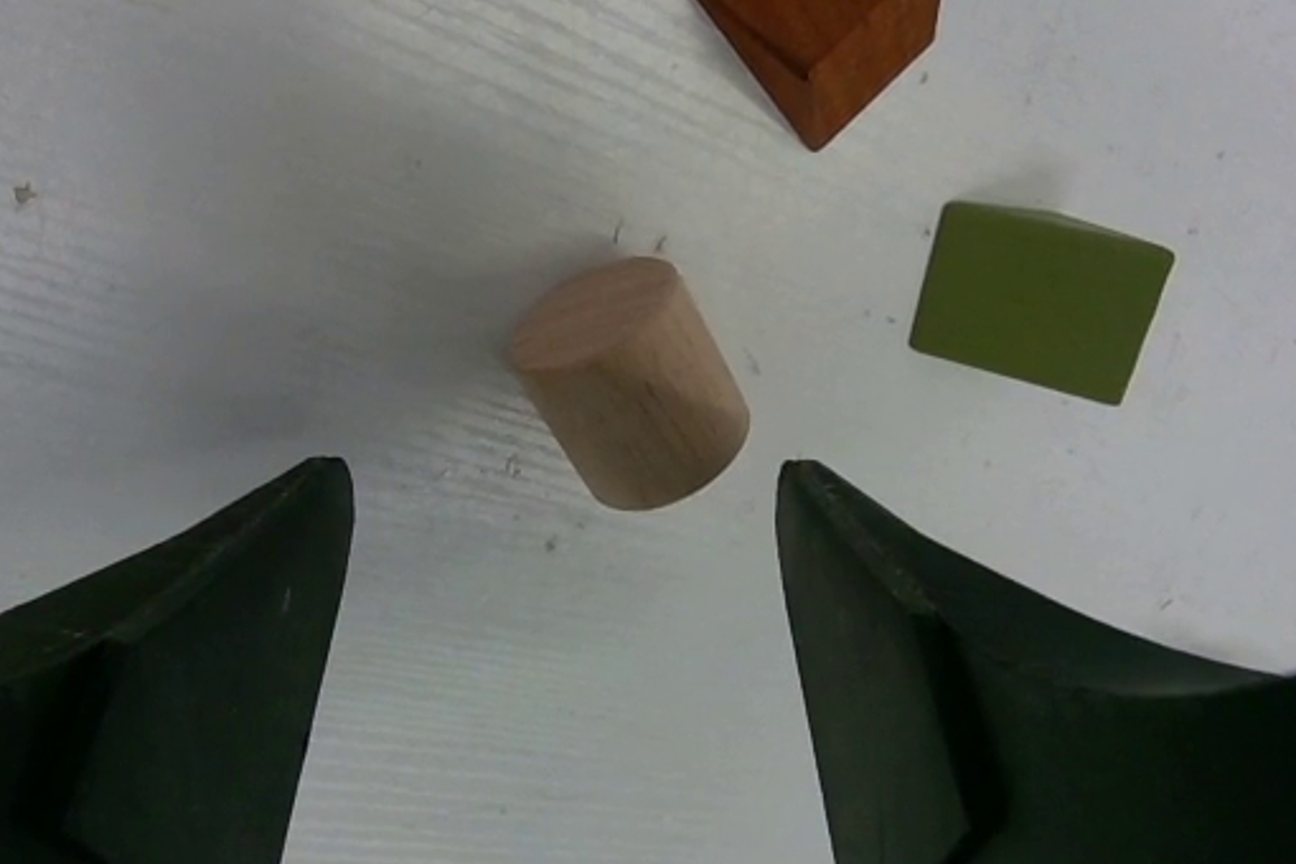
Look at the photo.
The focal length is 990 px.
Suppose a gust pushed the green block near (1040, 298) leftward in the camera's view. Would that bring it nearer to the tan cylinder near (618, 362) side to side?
yes
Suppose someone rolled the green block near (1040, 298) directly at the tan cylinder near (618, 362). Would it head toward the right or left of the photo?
left
